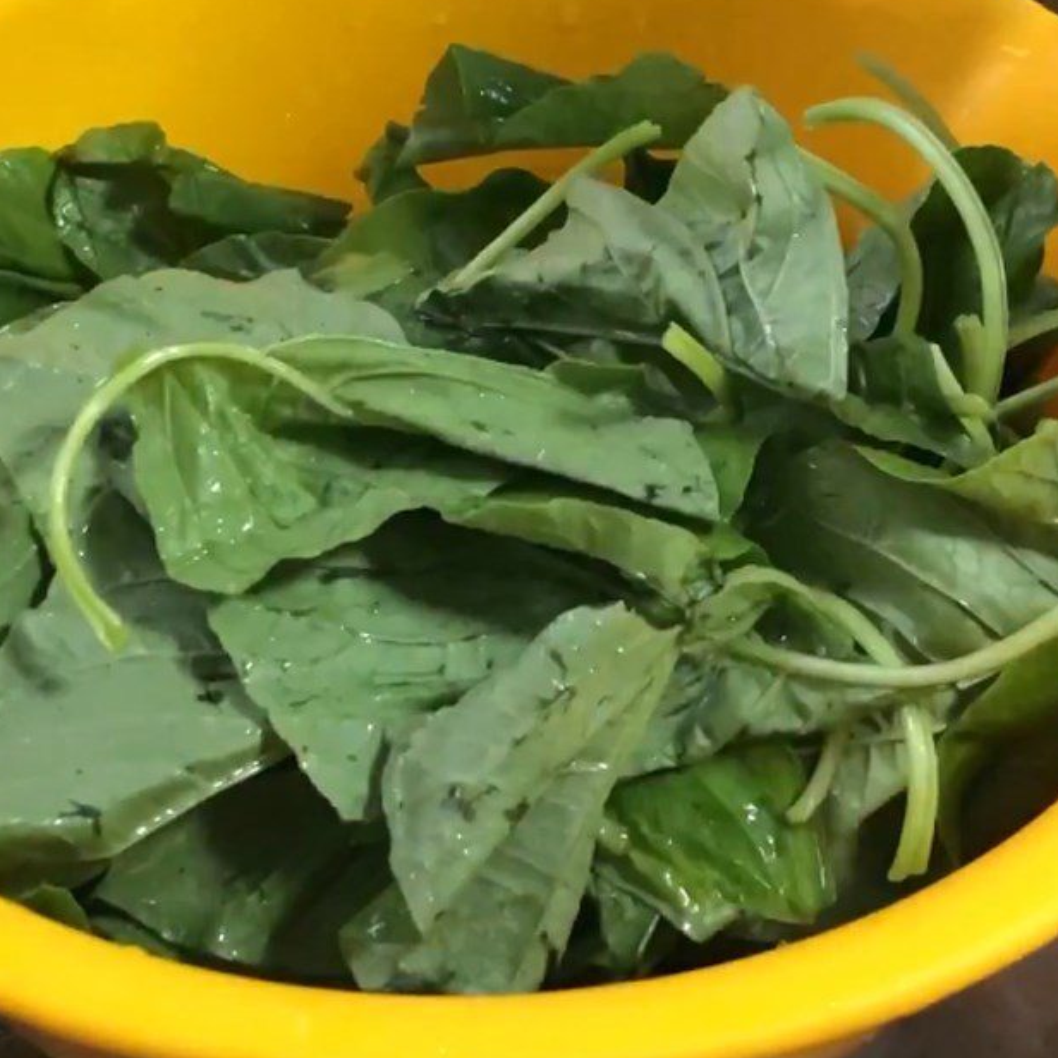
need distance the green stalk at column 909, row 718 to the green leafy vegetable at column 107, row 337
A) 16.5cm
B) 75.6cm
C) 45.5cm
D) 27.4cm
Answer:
A
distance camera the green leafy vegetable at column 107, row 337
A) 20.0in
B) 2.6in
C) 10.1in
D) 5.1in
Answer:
A
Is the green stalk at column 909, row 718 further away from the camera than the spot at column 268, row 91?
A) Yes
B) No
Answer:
B
